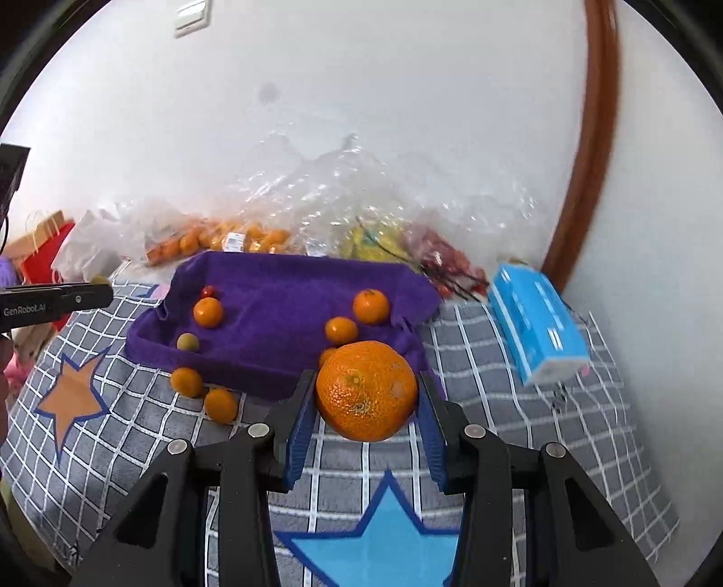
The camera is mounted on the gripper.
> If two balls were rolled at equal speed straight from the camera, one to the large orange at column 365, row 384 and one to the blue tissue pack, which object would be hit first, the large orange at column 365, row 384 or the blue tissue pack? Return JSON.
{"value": "the large orange"}
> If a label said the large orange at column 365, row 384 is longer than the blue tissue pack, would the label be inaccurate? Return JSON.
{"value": "yes"}
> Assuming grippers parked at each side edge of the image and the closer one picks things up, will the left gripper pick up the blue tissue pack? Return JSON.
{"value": "no"}
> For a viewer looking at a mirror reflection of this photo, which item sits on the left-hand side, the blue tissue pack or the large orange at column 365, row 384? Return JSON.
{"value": "the blue tissue pack"}
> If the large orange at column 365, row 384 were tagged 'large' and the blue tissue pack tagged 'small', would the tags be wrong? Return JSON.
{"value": "yes"}
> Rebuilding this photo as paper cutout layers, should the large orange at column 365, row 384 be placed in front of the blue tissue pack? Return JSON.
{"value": "yes"}
